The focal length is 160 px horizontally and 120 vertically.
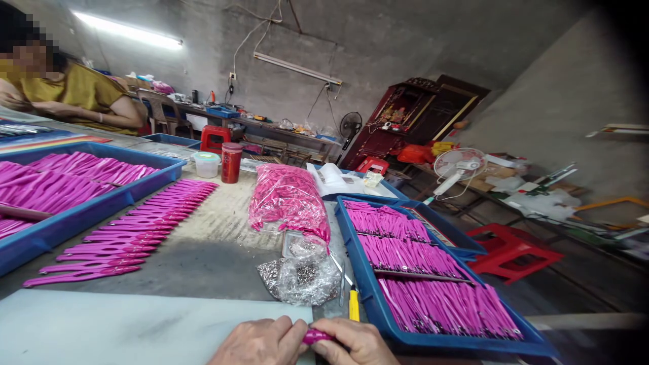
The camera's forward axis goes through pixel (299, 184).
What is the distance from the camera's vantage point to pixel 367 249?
36.8cm

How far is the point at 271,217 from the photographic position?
1.487 feet

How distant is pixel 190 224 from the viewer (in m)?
0.39

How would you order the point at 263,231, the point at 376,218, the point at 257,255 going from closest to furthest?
the point at 257,255
the point at 263,231
the point at 376,218

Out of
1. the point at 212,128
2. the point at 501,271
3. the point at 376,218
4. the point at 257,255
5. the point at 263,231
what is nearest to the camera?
the point at 257,255

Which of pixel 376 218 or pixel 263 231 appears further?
pixel 376 218

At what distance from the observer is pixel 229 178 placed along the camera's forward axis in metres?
0.59

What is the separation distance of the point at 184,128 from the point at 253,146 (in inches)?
41.94

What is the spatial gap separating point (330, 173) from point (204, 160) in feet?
1.70

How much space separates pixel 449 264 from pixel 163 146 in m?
1.18

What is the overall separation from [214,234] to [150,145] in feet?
2.34

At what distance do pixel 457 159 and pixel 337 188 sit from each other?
177.1cm

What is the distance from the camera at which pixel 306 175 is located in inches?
23.49

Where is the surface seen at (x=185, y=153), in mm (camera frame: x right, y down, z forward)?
(-527, -188, 731)

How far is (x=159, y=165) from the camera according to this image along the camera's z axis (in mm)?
526

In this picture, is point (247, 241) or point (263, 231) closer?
point (247, 241)

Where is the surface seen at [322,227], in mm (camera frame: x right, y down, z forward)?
(65, 160, 444)

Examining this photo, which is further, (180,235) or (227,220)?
(227,220)

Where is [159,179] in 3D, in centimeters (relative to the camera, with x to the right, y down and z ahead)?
(-40.4, -1.7, 45.7)

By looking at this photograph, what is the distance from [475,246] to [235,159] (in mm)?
1130

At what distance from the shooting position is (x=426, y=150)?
2206 mm

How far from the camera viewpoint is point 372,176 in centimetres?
87.9

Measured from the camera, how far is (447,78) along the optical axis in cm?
193.7
